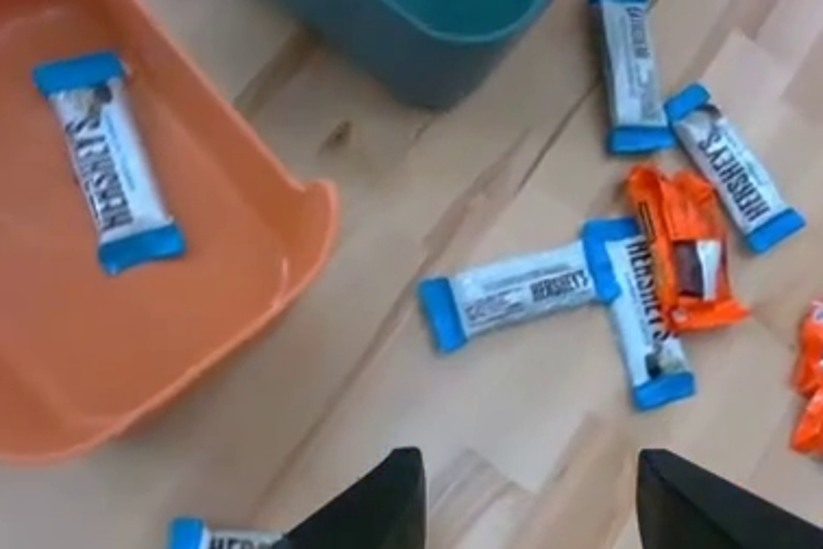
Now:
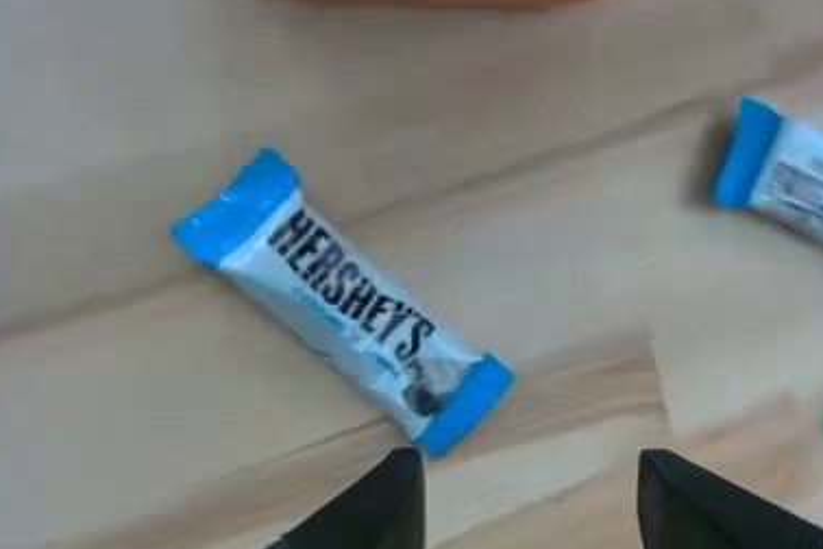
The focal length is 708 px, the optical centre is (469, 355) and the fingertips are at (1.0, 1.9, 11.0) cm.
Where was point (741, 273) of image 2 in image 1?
[500, 371]
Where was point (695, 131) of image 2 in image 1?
[413, 314]
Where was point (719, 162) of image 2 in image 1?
[432, 328]
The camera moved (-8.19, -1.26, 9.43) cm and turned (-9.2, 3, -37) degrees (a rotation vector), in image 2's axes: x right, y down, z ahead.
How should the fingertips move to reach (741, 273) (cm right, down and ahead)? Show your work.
In image 1: (500, 371)
Lens distortion: small
Without the rotation = (500, 371) rotated by (9.2, -3, 37) degrees = (485, 269)
Shift in x = 485 − 741 = -256 px
Pixels from centre = 485 − 469 = 16 px
Depth = (focal length × move right − pixels from centre × move ahead) / shift = (708 × (-8.19) − 16 × 9.43) / (-256) = (-5798.52 − 150.88) / (-256) = -5949.4 / (-256) = 23.2 cm
Right of the camera = (x − centre x) × depth / focal length = (741 − 469) × 23.2 / 708 = 8.9 cm
Down from the camera = (y − centre y) × depth / focal length = (273 − 355) × 23.2 / 708 = -2.7 cm
From the fingertips = (right, down, depth) − fingertips = (8.9, -2.7, 23.2) − (1.0, 1.9, 11.0) = (7.9, -4.6, 12.2) cm
Between the fingers? no
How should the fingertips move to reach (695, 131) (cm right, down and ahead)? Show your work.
In image 1: (413, 314)
Lens distortion: small
Without the rotation = (413, 314) rotated by (9.2, -3, 37) degrees = (449, 167)
Shift in x = 449 − 695 = -246 px
Pixels from centre = 449 − 469 = -20 px
Depth = (focal length × move right − pixels from centre × move ahead) / shift = (708 × (-8.19) − (-20) × 9.43) / (-246) = (-5798.52 − (-188.6)) / (-246) = -5609.92 / (-246) = 22.8 cm
Right of the camera = (x − centre x) × depth / focal length = (695 − 469) × 22.8 / 708 = 7.3 cm
Down from the camera = (y − centre y) × depth / focal length = (131 − 355) × 22.8 / 708 = -7.2 cm
From the fingertips = (right, down, depth) − fingertips = (7.3, -7.2, 22.8) − (1.0, 1.9, 11.0) = (6.3, -9.1, 11.8) cm
Between the fingers? no
